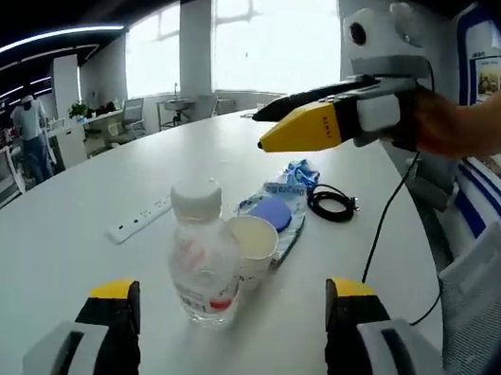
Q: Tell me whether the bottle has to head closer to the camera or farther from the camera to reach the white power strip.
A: farther
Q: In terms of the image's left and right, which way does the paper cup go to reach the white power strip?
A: left
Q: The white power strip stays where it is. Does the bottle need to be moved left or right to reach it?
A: left
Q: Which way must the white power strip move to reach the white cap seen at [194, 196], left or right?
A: right
